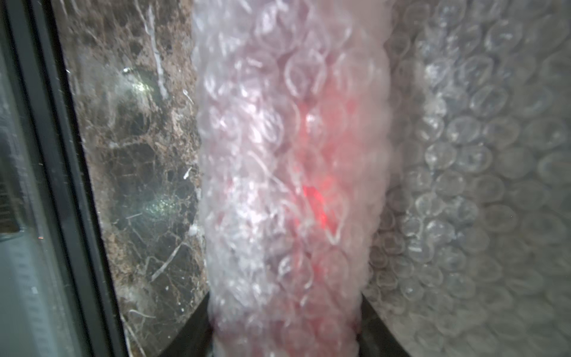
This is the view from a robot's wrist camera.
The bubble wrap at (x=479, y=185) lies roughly 9.4cm from the fingertips.
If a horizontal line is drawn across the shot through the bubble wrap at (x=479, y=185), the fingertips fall below it.
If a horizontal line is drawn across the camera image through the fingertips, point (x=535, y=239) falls above it.
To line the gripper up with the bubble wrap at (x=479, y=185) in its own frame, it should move 7.9cm to the right and 4.8cm up.
